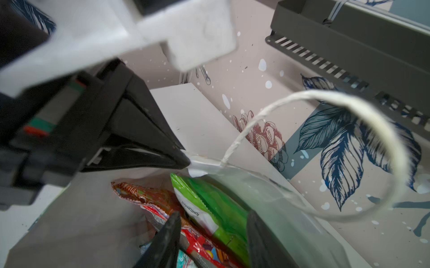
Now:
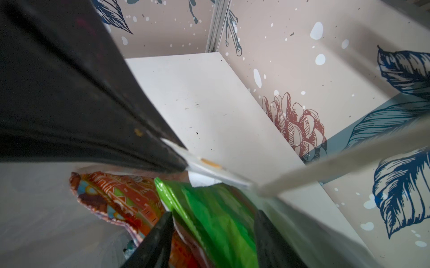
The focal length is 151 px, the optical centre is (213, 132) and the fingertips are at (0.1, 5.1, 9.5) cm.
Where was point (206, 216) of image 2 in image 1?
[202, 191]
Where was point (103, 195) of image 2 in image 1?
[131, 194]
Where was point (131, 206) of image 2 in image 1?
[151, 198]
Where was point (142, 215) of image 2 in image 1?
[159, 202]
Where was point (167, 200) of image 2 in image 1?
[179, 185]
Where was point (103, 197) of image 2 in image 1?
[132, 196]
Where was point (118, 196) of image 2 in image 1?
[141, 194]
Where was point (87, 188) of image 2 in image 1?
[121, 191]
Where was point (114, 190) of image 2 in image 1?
[138, 191]
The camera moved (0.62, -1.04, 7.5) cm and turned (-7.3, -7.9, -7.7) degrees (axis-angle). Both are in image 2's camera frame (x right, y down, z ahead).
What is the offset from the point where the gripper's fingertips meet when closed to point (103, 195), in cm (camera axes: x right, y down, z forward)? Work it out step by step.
Same point in image 1: (131, 194)
Lens distortion: small
Corrected for the turn = (131, 194) rotated by (7.3, 7.9, 7.7) degrees = (153, 161)
Shift in x = 153 - 103 = 50 px
Pixels from centre = 153 - 213 = -60 px
Depth = (focal length · move right - pixels from centre · move ahead) / shift = (151 · 0.62 - (-60) · 7.5) / 50 = (93.62 - (-450)) / 50 = 543.62 / 50 = 10.9 cm
Right of the camera ≈ -8.0 cm
Down from the camera ≈ 4.2 cm
Offset = (right, down, depth) - fingertips = (-8.0, 4.2, 10.9) - (0.1, 5.1, 9.5) = (-8.1, -0.9, 1.4) cm
Between the fingers? no
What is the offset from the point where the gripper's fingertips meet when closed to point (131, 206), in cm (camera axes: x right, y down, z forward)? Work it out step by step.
Same point in image 1: (151, 198)
Lens distortion: small
Corrected for the turn = (151, 198) rotated by (7.3, 7.9, 7.7) degrees = (170, 167)
Shift in x = 170 - 131 = 39 px
Pixels from centre = 170 - 213 = -43 px
Depth = (focal length · move right - pixels from centre · move ahead) / shift = (151 · 0.62 - (-43) · 7.5) / 39 = (93.62 - (-322.5)) / 39 = 416.12 / 39 = 10.7 cm
Right of the camera ≈ -5.8 cm
Down from the camera ≈ 4.9 cm
Offset = (right, down, depth) - fingertips = (-5.8, 4.9, 10.7) - (0.1, 5.1, 9.5) = (-5.9, -0.2, 1.2) cm
Between the fingers? no
